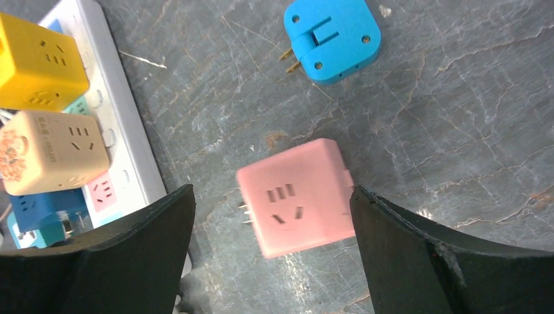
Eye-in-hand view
Is the gripper to the right or left of the white power strip in the image?
A. left B. right
B.
jaws right of the blue adapter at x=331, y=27?
A. No B. Yes
A.
Vertically in the image, from the white power strip to the blue adapter: up or down?
A. down B. up
B.
